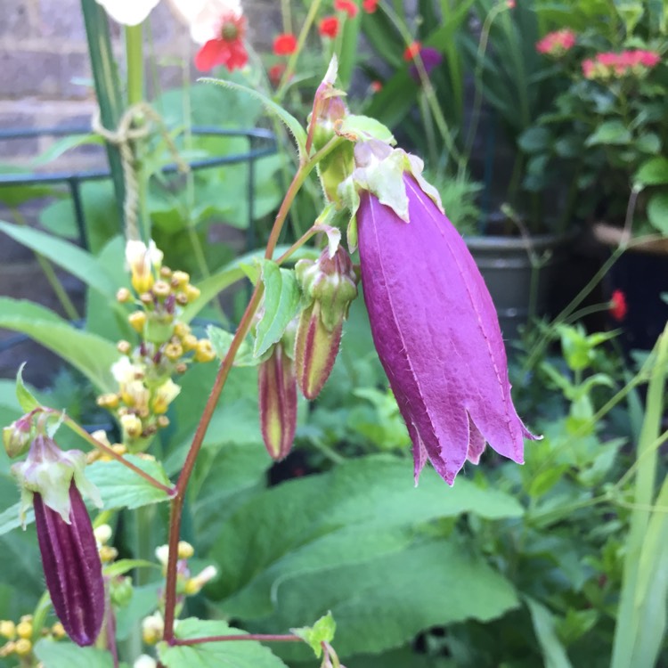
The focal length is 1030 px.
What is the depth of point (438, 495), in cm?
29.9
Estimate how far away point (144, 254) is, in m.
0.252
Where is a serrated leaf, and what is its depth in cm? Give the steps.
Pixel: (334, 528)
Opposite edges: (219, 566), (497, 491)
Apparent size = √((497 − 219)² + (566 − 491)²) = 288 px
True size ≈ 8.7 cm
Distance from the camera = focal length × true size / apparent size = 1030 × 8.7 / 288 = 31.1 cm
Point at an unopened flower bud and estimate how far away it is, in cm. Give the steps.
Pixel: (65, 535)
Opposite edges: (42, 434), (88, 644)
Apparent size = √((88 − 42)² + (644 − 434)²) = 215 px
True size ≈ 4.3 cm
Distance from the camera = focal length × true size / apparent size = 1030 × 4.3 / 215 = 20.6 cm
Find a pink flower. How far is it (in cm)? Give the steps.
Pixel: (430, 318)
Opposite edges: (371, 142), (476, 462)
Apparent size = √((476 − 371)² + (462 − 142)²) = 337 px
True size ≈ 6.1 cm
Distance from the camera = focal length × true size / apparent size = 1030 × 6.1 / 337 = 18.6 cm
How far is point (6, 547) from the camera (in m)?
0.310
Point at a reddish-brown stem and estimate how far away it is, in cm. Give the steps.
Pixel: (219, 390)
Opposite edges: (162, 636), (329, 141)
Apparent size = √((329 − 162)² + (636 − 141)²) = 522 px
True size ≈ 10.6 cm
Distance from the camera = focal length × true size / apparent size = 1030 × 10.6 / 522 = 20.9 cm
